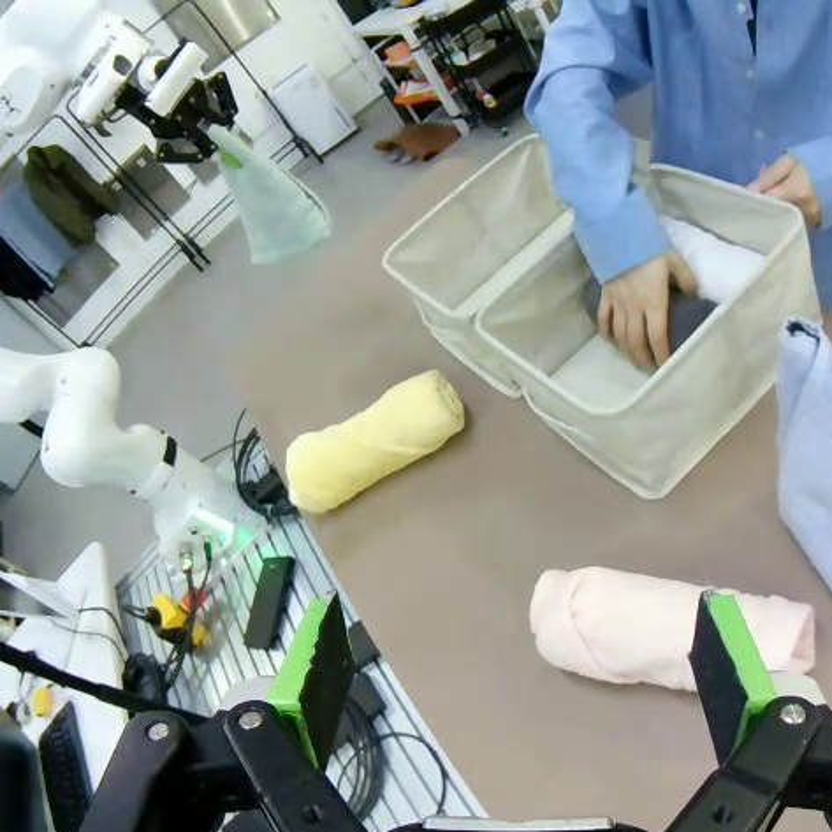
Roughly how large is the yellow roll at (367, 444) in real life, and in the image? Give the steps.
Actual size ≈ 22.8 cm
Edge pixels: (288, 487), (458, 397)
Size in pixels = √((458 − 288)² + (487 − 397)²) = 192 px
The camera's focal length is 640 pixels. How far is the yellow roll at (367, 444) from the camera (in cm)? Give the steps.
Distance from the camera = focal length × actual size / size in pixels = 640 × 22.8 / 192 = 76.0 cm
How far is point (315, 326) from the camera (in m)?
1.028
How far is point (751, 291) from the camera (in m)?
0.510
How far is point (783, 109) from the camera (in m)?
0.572
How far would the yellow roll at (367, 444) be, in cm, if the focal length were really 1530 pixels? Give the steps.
Distance from the camera = focal length × actual size / size in pixels = 1530 × 22.8 / 192 = 181.7 cm
